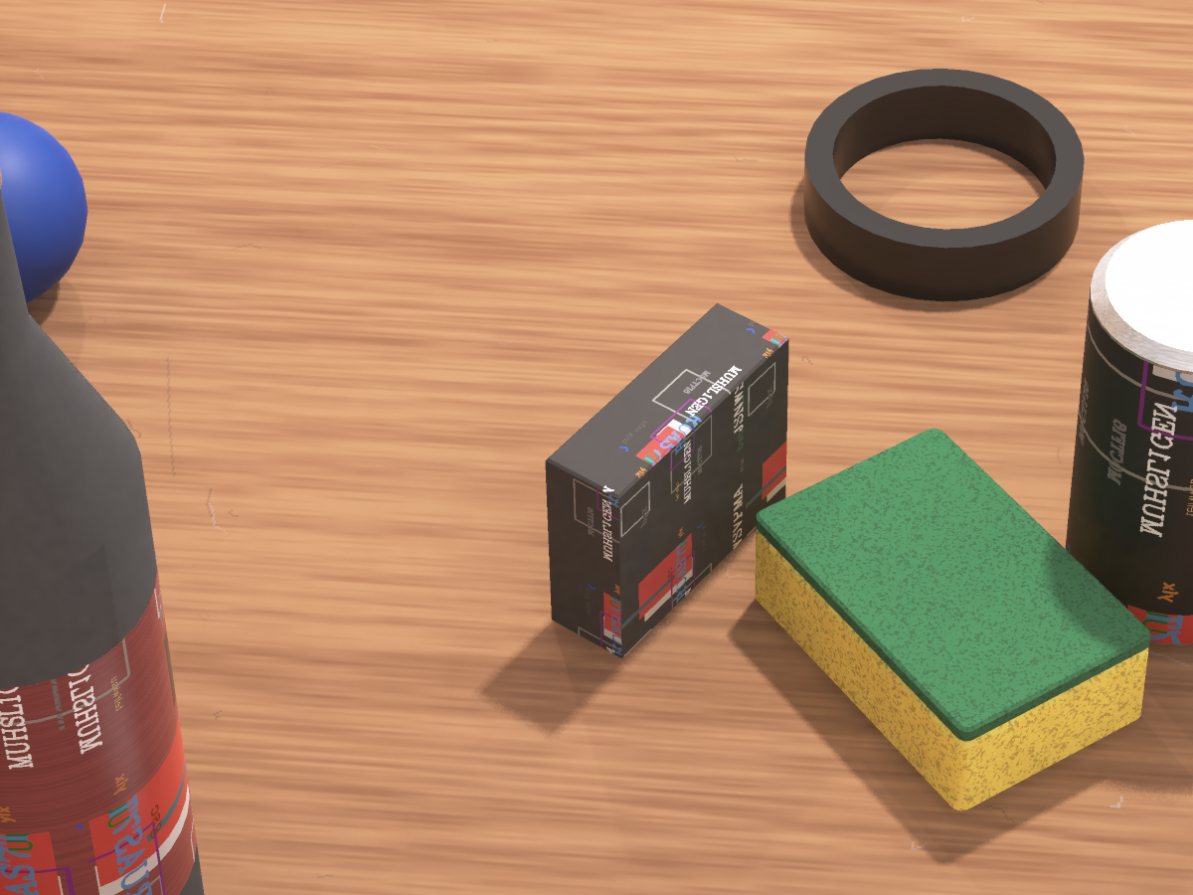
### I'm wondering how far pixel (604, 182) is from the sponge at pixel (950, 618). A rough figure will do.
27cm

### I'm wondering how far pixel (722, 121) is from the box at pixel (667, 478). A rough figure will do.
25cm

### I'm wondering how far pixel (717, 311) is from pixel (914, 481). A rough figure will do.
8cm

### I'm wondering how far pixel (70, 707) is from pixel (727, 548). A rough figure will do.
29cm

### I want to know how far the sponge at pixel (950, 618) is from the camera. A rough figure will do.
113cm

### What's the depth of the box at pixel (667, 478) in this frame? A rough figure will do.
114cm

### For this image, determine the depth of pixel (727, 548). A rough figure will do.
119cm

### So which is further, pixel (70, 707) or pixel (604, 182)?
Pixel (604, 182)

